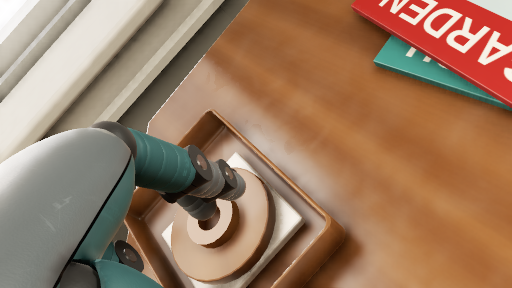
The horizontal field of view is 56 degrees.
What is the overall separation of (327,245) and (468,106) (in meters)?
0.14

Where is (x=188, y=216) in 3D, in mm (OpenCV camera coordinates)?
(-54, 58, 391)

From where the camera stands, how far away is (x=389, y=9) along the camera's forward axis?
1.327 ft

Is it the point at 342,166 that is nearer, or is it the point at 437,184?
the point at 437,184

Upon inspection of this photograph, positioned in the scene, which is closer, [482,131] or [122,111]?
[482,131]

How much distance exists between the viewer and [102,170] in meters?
0.12

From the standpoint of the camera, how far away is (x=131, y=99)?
0.67 m

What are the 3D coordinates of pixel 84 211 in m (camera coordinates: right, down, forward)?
(-0.036, 0.014, 0.103)

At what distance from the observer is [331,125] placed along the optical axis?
400 mm

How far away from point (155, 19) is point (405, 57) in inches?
14.68

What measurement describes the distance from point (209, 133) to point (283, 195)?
0.11 meters

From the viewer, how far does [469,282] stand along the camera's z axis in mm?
289

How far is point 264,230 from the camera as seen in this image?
35.7 cm

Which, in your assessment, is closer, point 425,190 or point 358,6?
point 425,190

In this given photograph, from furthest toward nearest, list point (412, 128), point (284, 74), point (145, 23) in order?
point (145, 23), point (284, 74), point (412, 128)

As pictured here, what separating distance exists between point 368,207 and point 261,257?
8.7cm

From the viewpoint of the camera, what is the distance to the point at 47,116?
59.6 centimetres

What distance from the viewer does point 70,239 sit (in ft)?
0.31

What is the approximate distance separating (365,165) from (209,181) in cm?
20.8

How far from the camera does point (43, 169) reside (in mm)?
107

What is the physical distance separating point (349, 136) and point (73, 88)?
0.37 meters

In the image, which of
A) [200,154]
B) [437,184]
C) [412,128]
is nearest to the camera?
[200,154]

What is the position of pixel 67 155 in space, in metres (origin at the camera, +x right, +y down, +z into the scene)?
(-0.044, 0.003, 0.114)
